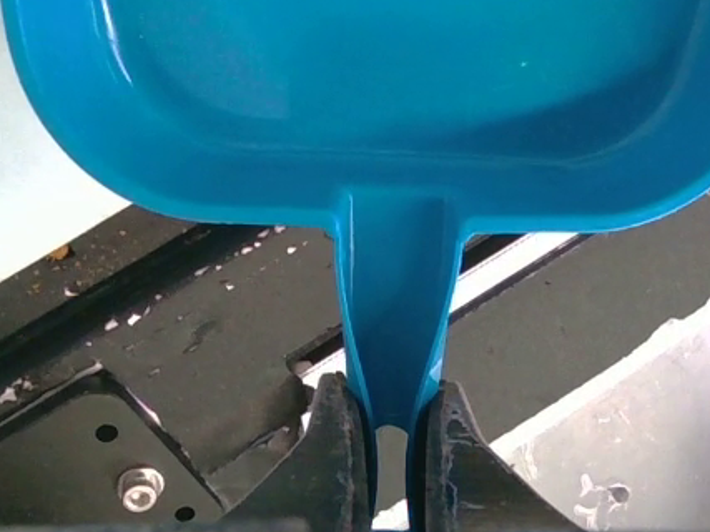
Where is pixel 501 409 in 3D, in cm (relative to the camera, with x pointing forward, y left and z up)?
(26.2, -5.5, -5.4)

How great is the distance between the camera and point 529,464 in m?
0.278

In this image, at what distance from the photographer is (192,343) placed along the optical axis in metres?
0.221

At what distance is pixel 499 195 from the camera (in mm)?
119

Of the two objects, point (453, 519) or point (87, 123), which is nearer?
point (453, 519)

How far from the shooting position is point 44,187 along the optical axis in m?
0.195

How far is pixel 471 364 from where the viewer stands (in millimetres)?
251

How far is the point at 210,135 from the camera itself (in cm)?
13.0

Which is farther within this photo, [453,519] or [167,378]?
[167,378]

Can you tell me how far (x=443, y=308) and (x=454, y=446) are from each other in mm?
26

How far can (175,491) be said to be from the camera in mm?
233

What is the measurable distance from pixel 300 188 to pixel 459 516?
0.063 meters

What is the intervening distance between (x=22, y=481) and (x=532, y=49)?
0.188m

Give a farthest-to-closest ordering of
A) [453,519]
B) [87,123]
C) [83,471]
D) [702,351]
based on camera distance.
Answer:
[702,351], [83,471], [87,123], [453,519]

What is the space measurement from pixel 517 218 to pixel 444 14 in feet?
0.126

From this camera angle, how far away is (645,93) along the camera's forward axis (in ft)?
0.405

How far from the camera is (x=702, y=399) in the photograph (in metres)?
0.294

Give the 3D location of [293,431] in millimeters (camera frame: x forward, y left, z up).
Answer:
(241, 20, -56)

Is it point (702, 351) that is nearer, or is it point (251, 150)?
point (251, 150)

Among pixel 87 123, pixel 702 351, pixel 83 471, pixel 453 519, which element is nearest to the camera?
pixel 453 519

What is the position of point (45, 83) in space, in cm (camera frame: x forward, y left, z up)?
(11.1, 4.5, 2.7)
